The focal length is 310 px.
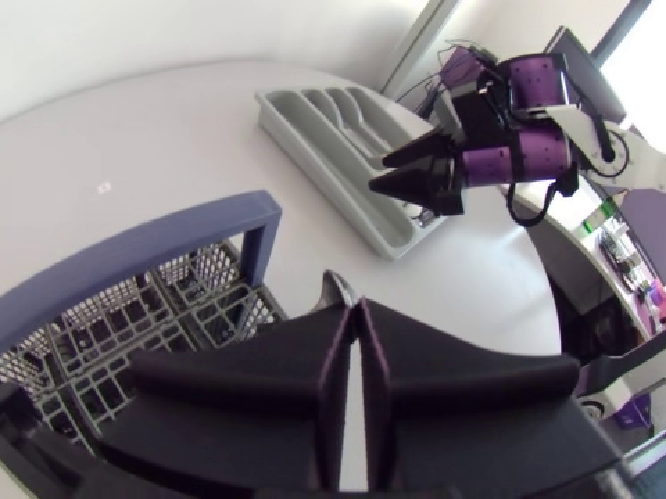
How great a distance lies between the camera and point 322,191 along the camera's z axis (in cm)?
47.7

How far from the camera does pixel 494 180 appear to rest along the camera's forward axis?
26.3 centimetres

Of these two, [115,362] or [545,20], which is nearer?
[115,362]

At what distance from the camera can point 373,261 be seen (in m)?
0.447

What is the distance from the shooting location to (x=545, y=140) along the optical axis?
21.9 cm

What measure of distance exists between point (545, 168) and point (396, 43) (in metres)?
1.093

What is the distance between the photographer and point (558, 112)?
195 millimetres

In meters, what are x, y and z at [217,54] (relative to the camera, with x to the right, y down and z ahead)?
(-0.276, -0.439, 0.587)

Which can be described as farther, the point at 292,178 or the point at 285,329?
the point at 292,178

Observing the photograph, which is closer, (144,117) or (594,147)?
(594,147)

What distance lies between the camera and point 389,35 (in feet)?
3.150

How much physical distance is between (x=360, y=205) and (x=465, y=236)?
9.35 inches

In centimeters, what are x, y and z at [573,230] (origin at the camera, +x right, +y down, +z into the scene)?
(93.0, -5.5, 96.0)

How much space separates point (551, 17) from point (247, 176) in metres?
2.138

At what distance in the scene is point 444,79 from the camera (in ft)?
3.770

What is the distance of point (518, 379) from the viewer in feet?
0.124

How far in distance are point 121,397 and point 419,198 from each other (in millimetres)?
286

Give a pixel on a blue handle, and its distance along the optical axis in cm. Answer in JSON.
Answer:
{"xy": [106, 257], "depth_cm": 9.3}
